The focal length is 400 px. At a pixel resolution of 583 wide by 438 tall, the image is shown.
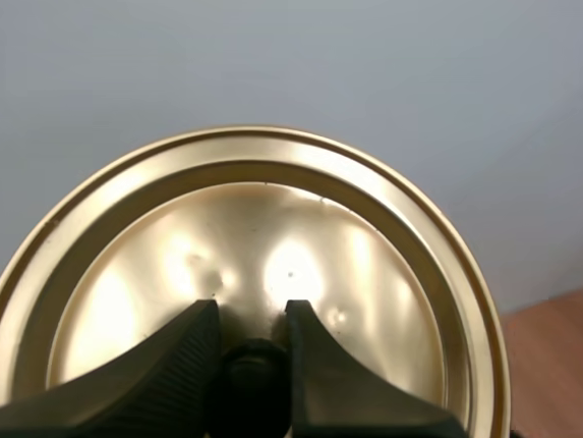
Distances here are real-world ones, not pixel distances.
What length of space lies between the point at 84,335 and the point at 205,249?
5.0 centimetres

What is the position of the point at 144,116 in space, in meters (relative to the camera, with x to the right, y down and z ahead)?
(-0.098, -0.068, 0.264)

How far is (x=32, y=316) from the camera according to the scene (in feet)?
0.42

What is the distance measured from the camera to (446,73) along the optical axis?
324mm

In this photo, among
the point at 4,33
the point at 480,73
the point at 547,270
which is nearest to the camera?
the point at 4,33

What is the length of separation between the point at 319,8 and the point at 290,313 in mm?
224

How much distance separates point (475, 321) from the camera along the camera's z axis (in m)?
0.13

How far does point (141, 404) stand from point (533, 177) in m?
0.49

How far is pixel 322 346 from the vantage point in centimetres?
8.9

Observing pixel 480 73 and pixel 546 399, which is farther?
pixel 546 399

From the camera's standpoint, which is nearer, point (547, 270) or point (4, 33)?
point (4, 33)

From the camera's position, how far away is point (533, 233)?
519mm

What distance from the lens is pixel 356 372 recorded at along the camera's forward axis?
7.6cm

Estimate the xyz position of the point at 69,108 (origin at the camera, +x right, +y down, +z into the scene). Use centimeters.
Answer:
(-13.8, -6.9, 24.6)

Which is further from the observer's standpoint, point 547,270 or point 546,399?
point 547,270

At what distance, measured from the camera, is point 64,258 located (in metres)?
0.13

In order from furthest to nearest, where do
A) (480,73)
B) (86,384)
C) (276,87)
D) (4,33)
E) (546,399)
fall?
(546,399) → (480,73) → (276,87) → (4,33) → (86,384)

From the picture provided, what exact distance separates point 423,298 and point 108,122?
22.4 centimetres

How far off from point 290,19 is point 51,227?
201 millimetres

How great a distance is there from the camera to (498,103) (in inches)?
14.25

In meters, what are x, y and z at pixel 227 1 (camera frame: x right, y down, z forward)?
(-0.039, -0.133, 0.240)

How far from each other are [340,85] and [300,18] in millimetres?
58

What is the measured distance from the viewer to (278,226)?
0.14 m
